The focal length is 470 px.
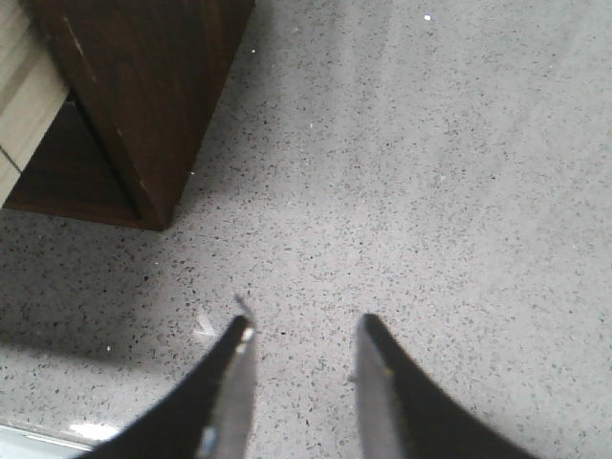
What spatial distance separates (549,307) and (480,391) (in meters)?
0.069

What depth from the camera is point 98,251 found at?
0.966 feet

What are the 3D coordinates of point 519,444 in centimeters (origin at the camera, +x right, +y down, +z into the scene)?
(10.6, 11.4, 23.9)

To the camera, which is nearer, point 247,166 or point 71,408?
point 71,408

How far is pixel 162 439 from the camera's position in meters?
0.066

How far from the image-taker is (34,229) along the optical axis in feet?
0.992

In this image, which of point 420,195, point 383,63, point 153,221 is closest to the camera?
point 153,221

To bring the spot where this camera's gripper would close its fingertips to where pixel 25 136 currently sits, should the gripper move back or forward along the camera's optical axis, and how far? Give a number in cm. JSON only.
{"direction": "forward", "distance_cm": 7.0}

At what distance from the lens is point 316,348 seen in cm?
26.4

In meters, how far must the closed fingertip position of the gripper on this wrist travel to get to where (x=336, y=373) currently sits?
0.150

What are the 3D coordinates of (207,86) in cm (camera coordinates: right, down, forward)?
(-7.2, -9.5, 33.5)

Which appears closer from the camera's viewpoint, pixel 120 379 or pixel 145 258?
pixel 120 379

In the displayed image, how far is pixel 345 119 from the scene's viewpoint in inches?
14.12

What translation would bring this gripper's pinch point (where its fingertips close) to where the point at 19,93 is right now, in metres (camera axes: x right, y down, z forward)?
(-0.109, -0.079, 0.060)

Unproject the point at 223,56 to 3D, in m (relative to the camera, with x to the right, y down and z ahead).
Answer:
(-0.066, -0.125, 0.361)

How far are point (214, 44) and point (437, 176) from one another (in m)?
0.183

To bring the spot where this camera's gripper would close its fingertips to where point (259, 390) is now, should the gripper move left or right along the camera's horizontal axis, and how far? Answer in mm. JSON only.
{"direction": "left", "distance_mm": 27}

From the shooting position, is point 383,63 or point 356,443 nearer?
point 356,443

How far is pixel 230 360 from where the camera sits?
89 millimetres

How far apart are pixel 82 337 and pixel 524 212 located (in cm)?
28.4

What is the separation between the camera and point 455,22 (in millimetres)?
424

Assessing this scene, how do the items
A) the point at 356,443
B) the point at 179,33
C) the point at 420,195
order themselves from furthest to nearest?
the point at 420,195 → the point at 179,33 → the point at 356,443

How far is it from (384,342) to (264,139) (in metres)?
0.267

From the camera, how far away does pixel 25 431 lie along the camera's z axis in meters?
0.239

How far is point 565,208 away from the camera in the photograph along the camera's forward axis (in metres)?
0.315

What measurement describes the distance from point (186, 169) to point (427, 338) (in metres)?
0.189

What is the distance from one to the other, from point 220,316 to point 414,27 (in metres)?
0.308
